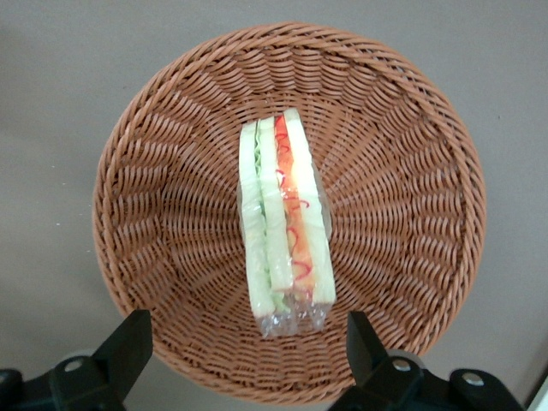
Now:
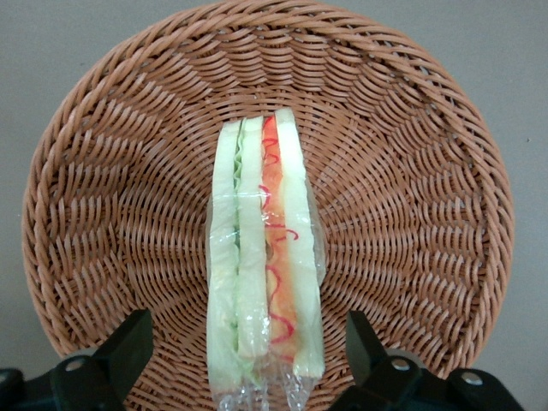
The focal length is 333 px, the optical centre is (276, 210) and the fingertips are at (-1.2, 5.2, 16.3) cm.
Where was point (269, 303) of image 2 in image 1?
[291, 253]
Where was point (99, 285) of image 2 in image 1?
[151, 265]
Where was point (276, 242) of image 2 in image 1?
[293, 210]
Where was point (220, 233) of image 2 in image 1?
[249, 207]
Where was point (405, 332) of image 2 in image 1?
[406, 288]
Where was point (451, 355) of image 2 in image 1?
[443, 300]
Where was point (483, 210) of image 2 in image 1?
[459, 177]
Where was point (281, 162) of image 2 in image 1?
[291, 150]
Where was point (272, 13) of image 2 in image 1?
[276, 35]
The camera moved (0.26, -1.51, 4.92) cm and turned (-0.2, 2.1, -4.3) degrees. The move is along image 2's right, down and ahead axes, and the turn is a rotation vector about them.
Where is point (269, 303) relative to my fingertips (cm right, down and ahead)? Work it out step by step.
In image 1: (291, 253)
Lens distortion: small
Without the rotation = (291, 253) rotated by (0.2, -2.1, 4.3) degrees = (276, 252)
Parallax in y = 252 - 303 = -51 px
Pixels from centre = 252 - 210 = 42 px
Depth = (focal length · move down - pixels from centre · move ahead) / parallax = (333 · (-1.51) - 42 · 4.92) / (-51) = (-502.83 - 206.64) / (-51) = -709.47 / (-51) = 13.9 cm
Right of the camera = (x - centre x) · depth / focal length = (269 - 276) · 13.9 / 333 = -0.3 cm
Down from the camera = (y - centre y) · depth / focal length = (303 - 210) · 13.9 / 333 = 3.9 cm
From the fingertips = (right, down, depth) - fingertips = (-0.3, 3.9, 13.9) - (-1.2, 5.2, 16.3) = (0.9, -1.3, -2.4) cm
Would closing now pinch that exact spot? maybe
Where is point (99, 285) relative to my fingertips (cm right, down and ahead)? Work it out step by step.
In image 1: (151, 265)
Lens distortion: small
Without the rotation = (151, 265) rotated by (0.2, -2.1, 4.3) degrees = (133, 254)
Parallax in x = 133 - 99 = 34 px
Pixels from centre = 133 - 276 = -143 px
Depth = (focal length · move right - pixels from centre · move ahead) / parallax = (333 · 0.26 - (-143) · 4.92) / 34 = (86.58 - (-703.56)) / 34 = 790.14 / 34 = 23.2 cm
Right of the camera = (x - centre x) · depth / focal length = (99 - 276) · 23.2 / 333 = -12.3 cm
Down from the camera = (y - centre y) · depth / focal length = (285 - 210) · 23.2 / 333 = 5.2 cm
From the fingertips = (right, down, depth) - fingertips = (-12.3, 5.2, 23.2) - (-1.2, 5.2, 16.3) = (-11.1, 0.0, 6.9) cm
Would closing now pinch that exact spot? no
